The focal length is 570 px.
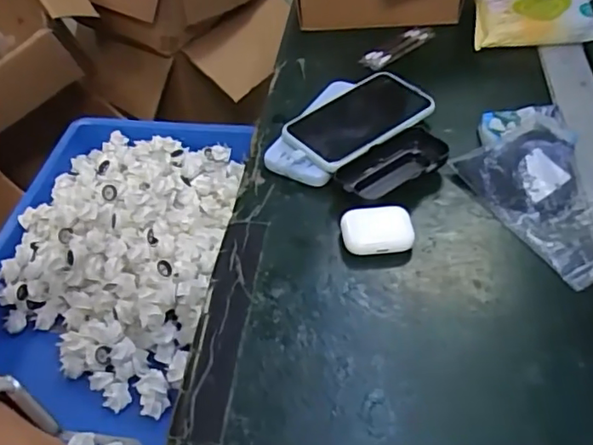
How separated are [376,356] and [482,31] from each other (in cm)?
44.1

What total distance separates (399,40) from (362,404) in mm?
471

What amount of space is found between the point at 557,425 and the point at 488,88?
1.298 feet

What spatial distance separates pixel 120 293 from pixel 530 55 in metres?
0.579

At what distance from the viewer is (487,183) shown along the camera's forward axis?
54.0 centimetres

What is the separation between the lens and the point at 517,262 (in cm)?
49.2

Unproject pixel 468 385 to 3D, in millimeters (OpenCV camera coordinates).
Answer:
(118, 113, 419)

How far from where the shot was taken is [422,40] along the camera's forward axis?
0.719 meters

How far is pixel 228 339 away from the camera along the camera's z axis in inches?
17.64

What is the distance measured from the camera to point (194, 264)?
0.726 metres

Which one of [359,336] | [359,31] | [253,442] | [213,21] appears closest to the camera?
[253,442]

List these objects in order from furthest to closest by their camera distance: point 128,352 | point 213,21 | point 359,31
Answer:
point 213,21, point 359,31, point 128,352

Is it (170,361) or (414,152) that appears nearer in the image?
(414,152)

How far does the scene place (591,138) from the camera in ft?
1.889

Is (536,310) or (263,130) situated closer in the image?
(536,310)

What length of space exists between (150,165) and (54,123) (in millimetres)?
741

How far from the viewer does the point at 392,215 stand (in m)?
0.504

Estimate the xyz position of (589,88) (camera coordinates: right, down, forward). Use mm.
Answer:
(312, -145, 645)

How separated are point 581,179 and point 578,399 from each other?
0.214 metres

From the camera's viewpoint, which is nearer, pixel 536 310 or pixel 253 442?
pixel 253 442

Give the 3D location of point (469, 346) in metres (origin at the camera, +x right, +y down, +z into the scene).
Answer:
(0.125, 0.091, 0.440)

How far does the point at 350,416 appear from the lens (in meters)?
0.406

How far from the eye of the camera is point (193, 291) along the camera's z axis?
2.325 ft
